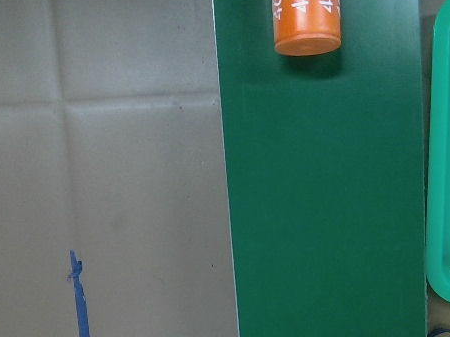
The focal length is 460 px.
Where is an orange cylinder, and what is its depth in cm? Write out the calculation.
Position in the image: (306, 17)
Opposite edges: (274, 24), (339, 24)
Size in the image = 339 − 274 = 65 px
Real size ≈ 4.4 cm
Distance from the camera = focal length × real size / size in the image = 460 × 4.4 / 65 = 31.1 cm
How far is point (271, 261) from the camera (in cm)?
35.9
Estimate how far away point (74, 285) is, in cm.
44.1
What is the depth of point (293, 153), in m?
0.35
